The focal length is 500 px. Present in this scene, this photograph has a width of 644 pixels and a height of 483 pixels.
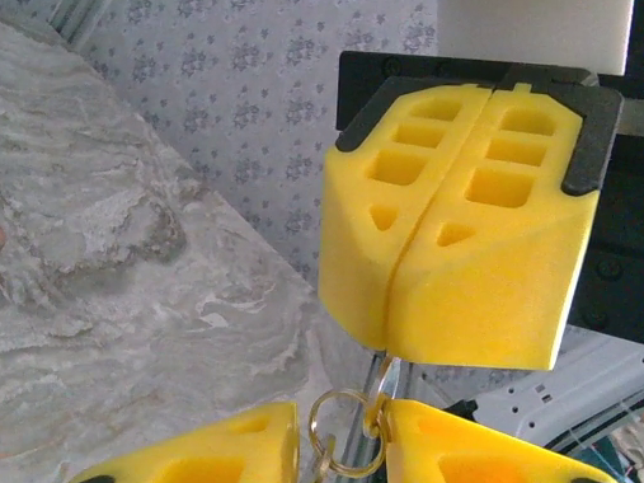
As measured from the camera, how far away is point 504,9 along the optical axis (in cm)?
13.1

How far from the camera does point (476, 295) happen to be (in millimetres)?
77

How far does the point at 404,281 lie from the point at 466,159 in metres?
0.032

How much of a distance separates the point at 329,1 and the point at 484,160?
69.8 centimetres

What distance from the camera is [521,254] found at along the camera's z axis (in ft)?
0.253

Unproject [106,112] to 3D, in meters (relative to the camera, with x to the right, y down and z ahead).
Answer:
(-0.297, -0.177, 0.689)

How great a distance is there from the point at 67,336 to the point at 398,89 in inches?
15.03

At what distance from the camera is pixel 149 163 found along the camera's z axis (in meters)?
0.676

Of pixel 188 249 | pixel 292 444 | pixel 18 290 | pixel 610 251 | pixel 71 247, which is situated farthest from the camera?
pixel 188 249

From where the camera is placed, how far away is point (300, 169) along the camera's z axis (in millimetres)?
786

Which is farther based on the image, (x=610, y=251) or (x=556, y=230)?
(x=610, y=251)

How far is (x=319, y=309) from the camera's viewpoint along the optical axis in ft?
2.389

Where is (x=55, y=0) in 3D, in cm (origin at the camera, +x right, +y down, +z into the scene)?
(-40.2, -36.3, 75.2)

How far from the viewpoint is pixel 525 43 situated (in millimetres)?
133

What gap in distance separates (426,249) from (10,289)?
0.416 meters

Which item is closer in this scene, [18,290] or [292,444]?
[292,444]

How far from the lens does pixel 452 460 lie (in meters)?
0.070

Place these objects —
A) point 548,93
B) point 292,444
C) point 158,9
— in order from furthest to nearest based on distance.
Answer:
point 158,9
point 548,93
point 292,444

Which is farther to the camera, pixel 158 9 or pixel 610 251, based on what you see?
pixel 158 9

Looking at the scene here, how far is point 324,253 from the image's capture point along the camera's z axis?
0.100 metres

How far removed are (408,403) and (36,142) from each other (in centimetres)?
57.5

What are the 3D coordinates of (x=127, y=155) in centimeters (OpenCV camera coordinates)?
(-25.3, -11.2, 65.3)

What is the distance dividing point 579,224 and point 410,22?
2.252 feet
